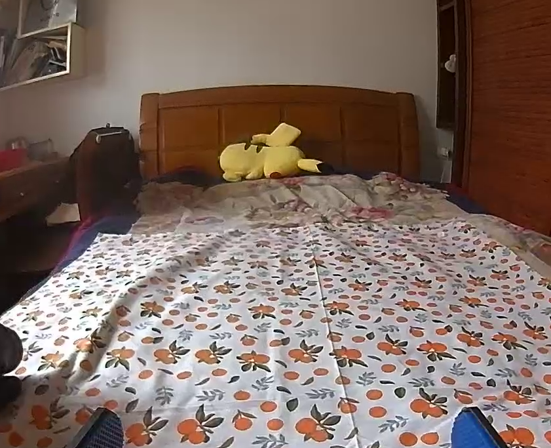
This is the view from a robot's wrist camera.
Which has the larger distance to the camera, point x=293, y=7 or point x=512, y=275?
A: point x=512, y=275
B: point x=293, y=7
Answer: B
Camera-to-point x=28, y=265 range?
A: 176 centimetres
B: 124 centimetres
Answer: B
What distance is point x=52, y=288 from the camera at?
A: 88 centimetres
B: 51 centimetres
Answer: A
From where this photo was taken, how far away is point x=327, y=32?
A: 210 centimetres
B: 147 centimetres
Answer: A
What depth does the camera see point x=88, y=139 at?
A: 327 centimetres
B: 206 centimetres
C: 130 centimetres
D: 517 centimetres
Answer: C
